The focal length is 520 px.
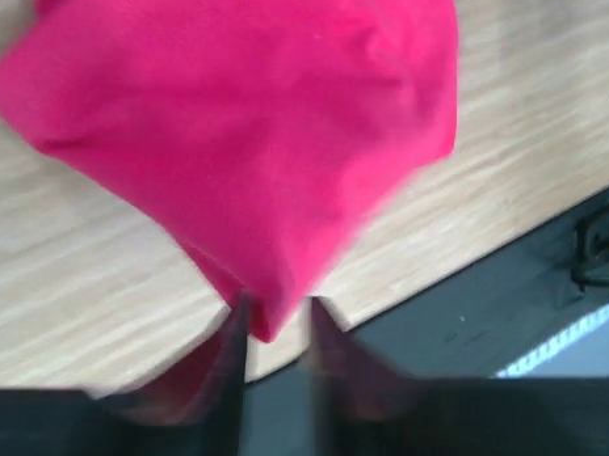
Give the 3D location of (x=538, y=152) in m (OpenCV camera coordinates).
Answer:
(0.151, -0.049, 0.335)

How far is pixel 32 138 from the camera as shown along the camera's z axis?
19.5cm

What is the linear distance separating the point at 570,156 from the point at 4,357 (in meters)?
0.354

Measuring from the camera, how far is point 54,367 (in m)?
0.238

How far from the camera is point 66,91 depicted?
7.46 inches

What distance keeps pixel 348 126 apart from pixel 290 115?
2.7 cm

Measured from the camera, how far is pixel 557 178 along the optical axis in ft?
1.159

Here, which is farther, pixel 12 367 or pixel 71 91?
pixel 12 367

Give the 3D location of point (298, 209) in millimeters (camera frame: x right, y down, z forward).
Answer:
(-3, -8, 221)

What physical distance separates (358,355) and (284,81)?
0.152 meters

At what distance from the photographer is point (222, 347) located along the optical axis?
0.099 metres

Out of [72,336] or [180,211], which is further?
[72,336]

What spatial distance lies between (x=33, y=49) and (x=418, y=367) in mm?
291

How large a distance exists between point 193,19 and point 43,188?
0.301 feet

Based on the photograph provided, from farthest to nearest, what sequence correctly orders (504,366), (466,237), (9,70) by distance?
(504,366) > (466,237) > (9,70)

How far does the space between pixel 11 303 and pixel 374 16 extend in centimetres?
20.2

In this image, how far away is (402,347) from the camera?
1.111ft

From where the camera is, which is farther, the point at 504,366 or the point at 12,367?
the point at 504,366

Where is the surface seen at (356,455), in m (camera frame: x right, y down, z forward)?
(0.005, 0.022, 0.049)

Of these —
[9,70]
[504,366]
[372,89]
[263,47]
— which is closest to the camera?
[9,70]

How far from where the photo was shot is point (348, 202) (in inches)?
9.23

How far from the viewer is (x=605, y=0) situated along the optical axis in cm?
31.6

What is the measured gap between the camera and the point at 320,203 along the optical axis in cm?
22.6
